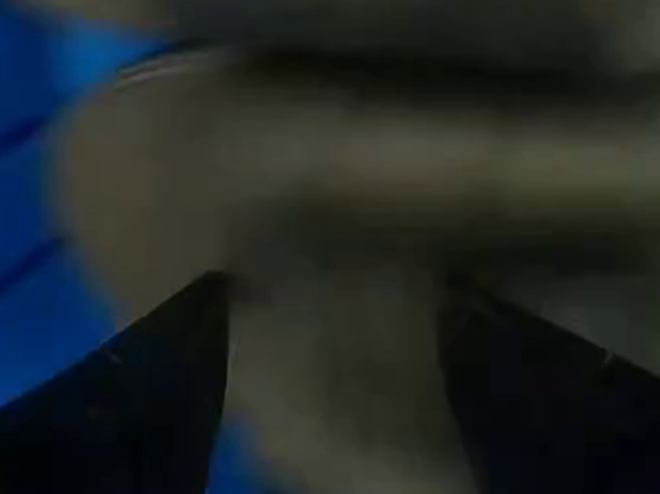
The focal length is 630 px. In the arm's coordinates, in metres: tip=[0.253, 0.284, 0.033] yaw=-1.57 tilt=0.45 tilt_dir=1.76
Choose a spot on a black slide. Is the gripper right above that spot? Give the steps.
Black slide: at (334, 399)
Spot straight below the gripper: (346, 284)
Gap right in the image ≈ -0.001 m
Gap up in the image ≈ -0.026 m
Image right, in the arm's axes = (cos(yaw), sin(yaw)) = (cos(-1.57), sin(-1.57)) = (0.001, -1.000)
Image up, in the arm's axes = (-sin(yaw), cos(yaw)) = (1.000, 0.001)
Move = gap right × image right + gap up × image up = -0.001 × (0.001, -1.000) + (-0.026) × (1.000, 0.001) = (-0.026, 0.001) m
Goal = tip + move = (0.253, 0.284) + (-0.026, 0.001) = (0.227, 0.285) m
Distance to move = √((-0.026)² + 0.001²) = 0.026 m
Lined up (within 0.02 m)? 0.026 ≥ 0.02, so no
